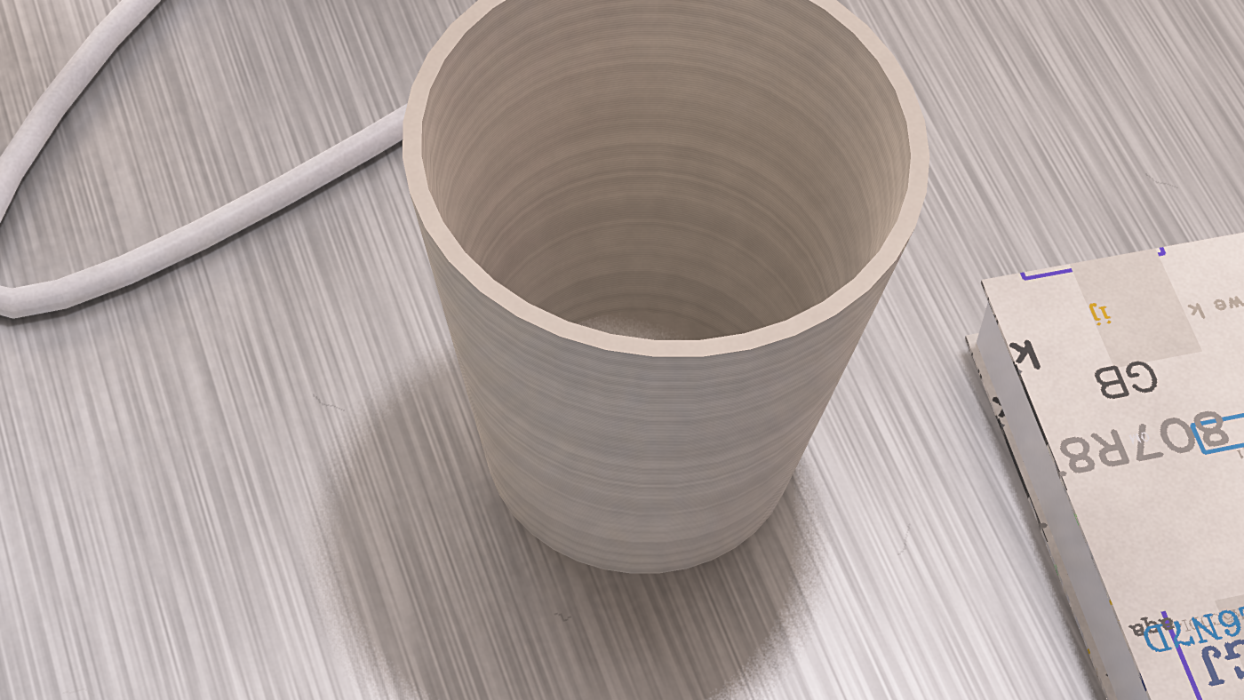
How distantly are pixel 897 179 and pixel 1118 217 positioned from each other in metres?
0.117

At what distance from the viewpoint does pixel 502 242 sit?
0.431 metres

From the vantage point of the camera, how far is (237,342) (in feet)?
1.516

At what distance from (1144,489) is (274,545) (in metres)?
0.158

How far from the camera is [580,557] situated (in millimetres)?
436

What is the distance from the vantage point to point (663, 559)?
0.431 meters

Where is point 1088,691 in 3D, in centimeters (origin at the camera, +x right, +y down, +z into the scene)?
(8.3, 6.1, 42.8)

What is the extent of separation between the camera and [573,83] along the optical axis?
0.417 metres

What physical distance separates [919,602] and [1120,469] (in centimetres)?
4.4

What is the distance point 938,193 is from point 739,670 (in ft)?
0.386

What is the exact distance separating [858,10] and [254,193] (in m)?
0.138

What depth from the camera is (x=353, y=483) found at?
44.6cm

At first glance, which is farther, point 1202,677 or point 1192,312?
point 1192,312

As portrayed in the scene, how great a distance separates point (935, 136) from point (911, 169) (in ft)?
0.403

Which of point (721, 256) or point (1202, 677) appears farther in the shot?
point (721, 256)

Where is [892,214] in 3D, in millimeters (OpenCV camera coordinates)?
(43, -22, 384)

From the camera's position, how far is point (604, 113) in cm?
42.5

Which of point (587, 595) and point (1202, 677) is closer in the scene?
point (1202, 677)

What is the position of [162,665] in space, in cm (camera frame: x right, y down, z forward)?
(-8.1, 5.6, 42.3)

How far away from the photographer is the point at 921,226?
48.5 centimetres

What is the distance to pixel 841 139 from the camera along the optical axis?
0.407 meters
